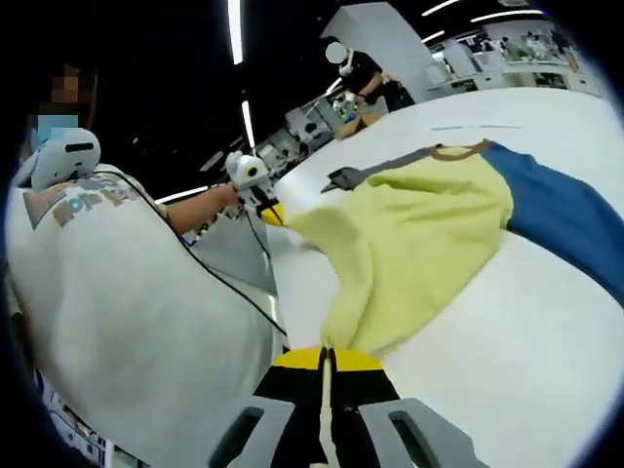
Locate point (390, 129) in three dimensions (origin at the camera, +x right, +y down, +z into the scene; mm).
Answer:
(296, -525, 759)

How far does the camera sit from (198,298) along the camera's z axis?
232mm

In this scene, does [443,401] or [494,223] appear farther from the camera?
[494,223]

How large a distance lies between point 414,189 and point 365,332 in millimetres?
231

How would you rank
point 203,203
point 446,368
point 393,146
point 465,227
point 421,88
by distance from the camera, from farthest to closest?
point 421,88
point 393,146
point 203,203
point 465,227
point 446,368

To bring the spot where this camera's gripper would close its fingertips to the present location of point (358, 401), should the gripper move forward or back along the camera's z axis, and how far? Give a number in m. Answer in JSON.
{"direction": "back", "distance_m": 0.071}

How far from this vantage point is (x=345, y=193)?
475 millimetres

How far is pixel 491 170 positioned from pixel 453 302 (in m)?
0.21

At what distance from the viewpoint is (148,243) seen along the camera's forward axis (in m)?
0.20

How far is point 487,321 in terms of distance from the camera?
4.35 inches

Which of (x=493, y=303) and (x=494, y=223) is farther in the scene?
(x=494, y=223)

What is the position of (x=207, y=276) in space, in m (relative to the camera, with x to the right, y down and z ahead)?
(-0.175, 0.041, 0.278)

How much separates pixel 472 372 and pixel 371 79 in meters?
1.87

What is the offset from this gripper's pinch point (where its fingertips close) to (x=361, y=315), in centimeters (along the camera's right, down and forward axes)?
(2.3, 0.4, 5.0)

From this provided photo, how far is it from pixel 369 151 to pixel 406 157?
26.8 cm

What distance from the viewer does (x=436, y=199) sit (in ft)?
0.77

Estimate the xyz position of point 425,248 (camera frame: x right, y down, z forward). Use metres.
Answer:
(0.103, -0.001, 0.189)

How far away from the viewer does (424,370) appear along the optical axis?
0.387 ft

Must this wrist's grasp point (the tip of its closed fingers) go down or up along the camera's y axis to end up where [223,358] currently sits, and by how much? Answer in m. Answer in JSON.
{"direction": "down", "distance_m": 0.077}

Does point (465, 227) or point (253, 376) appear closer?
point (465, 227)

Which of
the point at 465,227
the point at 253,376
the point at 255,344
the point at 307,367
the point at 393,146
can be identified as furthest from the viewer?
the point at 393,146

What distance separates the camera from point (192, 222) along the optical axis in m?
0.44

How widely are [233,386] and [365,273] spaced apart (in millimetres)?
206

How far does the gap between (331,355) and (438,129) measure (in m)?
0.61

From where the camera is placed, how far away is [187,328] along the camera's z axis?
190 millimetres

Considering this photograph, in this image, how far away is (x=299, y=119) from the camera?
4.85m

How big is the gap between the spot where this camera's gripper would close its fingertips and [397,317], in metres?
0.06
